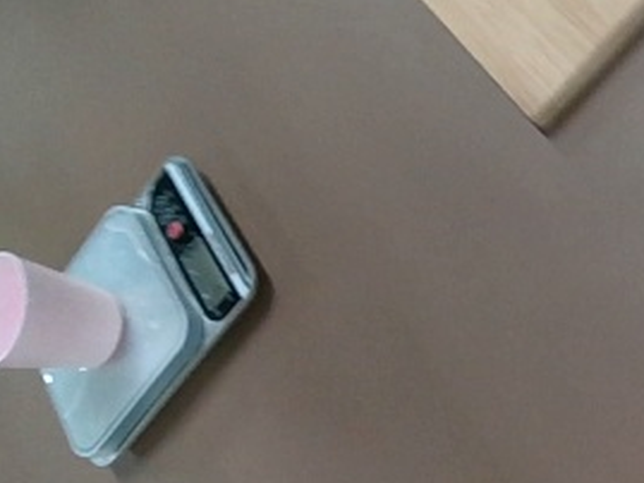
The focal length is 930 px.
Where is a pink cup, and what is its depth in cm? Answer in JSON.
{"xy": [39, 316], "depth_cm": 59.2}
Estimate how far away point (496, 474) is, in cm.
51.9
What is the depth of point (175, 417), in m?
0.675
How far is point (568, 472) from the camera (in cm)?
49.5
